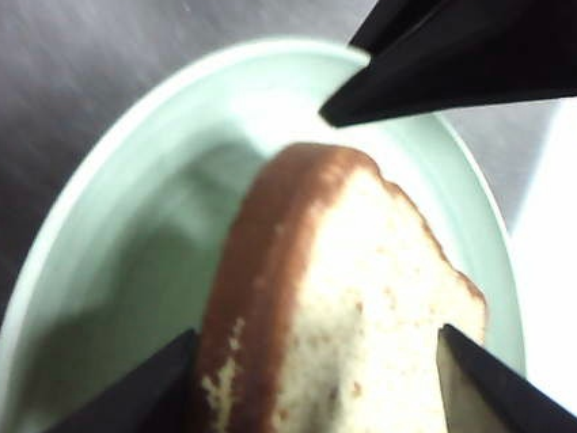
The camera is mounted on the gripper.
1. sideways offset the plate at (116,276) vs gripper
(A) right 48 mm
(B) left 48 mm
B
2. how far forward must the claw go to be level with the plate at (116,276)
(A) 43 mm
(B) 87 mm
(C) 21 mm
C
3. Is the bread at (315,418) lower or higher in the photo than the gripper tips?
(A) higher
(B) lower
B
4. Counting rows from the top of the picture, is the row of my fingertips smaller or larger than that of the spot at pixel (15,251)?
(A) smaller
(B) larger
B
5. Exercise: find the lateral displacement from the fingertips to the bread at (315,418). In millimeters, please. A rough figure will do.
Left 2 mm
